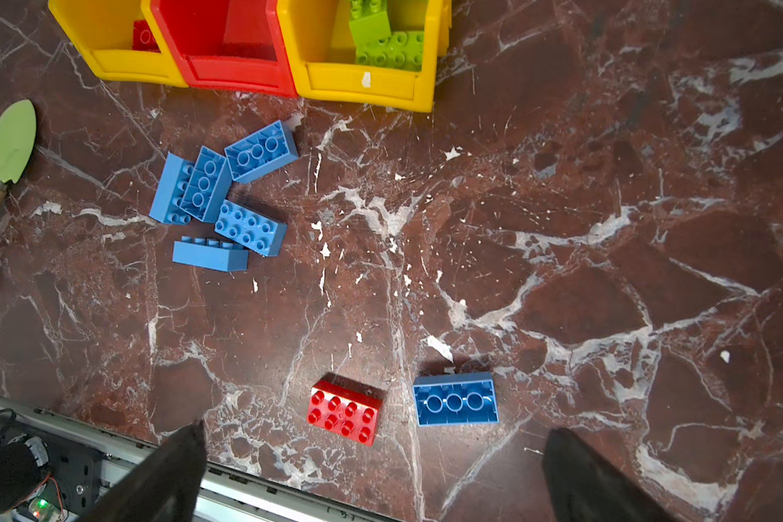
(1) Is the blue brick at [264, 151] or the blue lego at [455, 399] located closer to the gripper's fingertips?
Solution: The blue lego
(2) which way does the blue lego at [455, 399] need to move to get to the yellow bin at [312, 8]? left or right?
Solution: Left
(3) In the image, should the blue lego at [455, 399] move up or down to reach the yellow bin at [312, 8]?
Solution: Up
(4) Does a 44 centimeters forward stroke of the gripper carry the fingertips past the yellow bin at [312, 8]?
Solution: Yes
